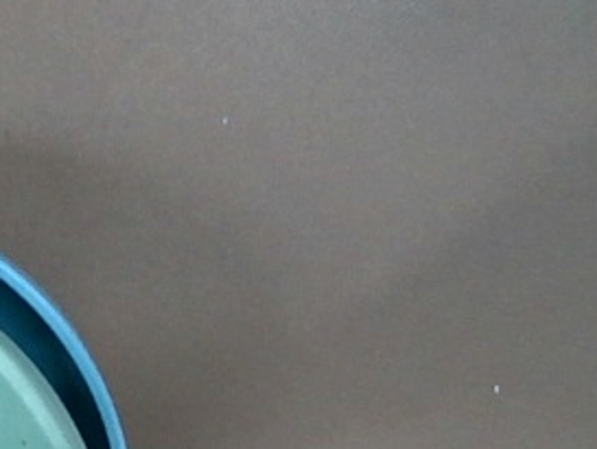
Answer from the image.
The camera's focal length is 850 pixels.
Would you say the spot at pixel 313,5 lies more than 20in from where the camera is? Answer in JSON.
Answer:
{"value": false}
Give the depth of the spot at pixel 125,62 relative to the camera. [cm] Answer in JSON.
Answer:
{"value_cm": 21.0}
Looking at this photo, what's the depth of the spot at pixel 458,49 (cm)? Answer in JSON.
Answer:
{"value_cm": 22.1}
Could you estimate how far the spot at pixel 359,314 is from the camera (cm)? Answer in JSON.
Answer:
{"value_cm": 22.2}
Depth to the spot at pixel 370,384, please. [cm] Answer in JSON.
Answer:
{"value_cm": 22.3}
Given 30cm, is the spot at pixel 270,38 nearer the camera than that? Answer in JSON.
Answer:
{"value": true}
